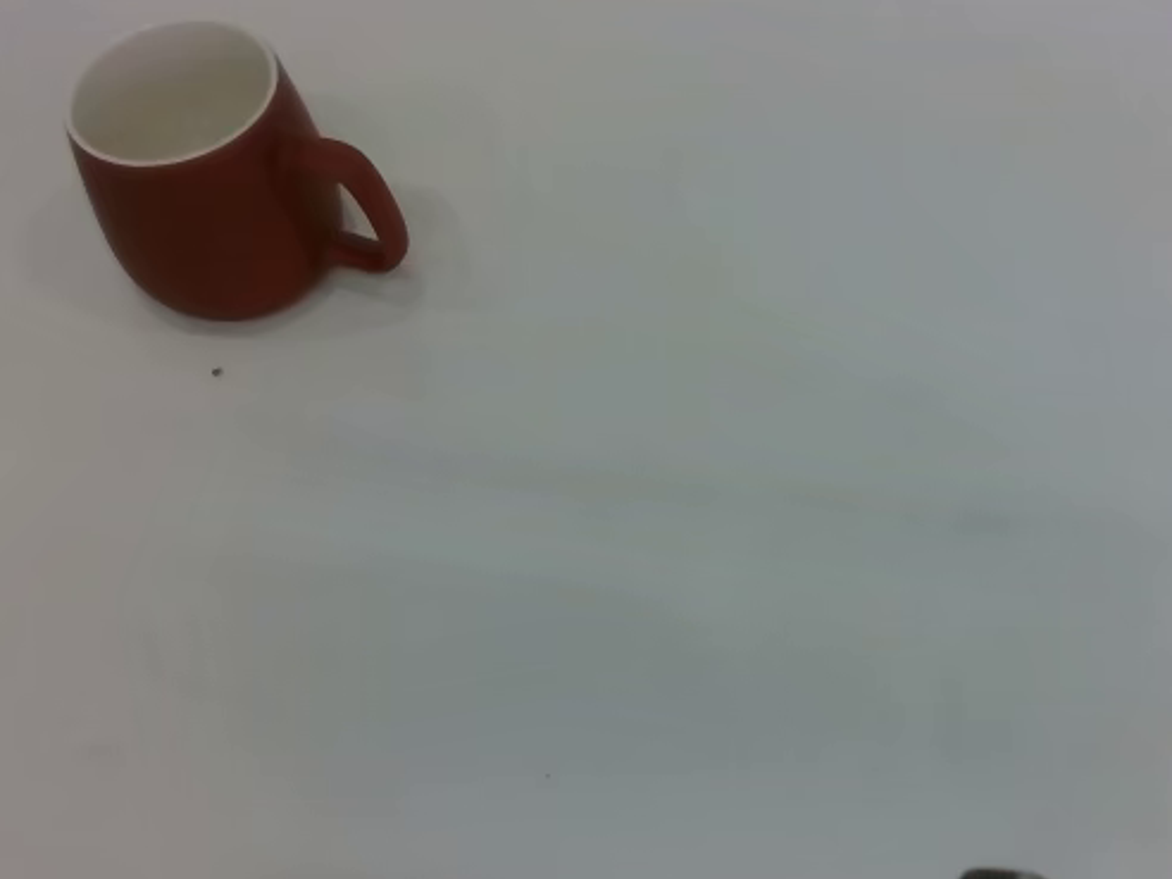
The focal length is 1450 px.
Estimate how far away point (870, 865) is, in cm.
48.2
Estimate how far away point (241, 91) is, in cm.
55.4
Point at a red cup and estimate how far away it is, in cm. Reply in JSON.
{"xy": [203, 160], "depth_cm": 52.0}
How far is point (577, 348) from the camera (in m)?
0.593
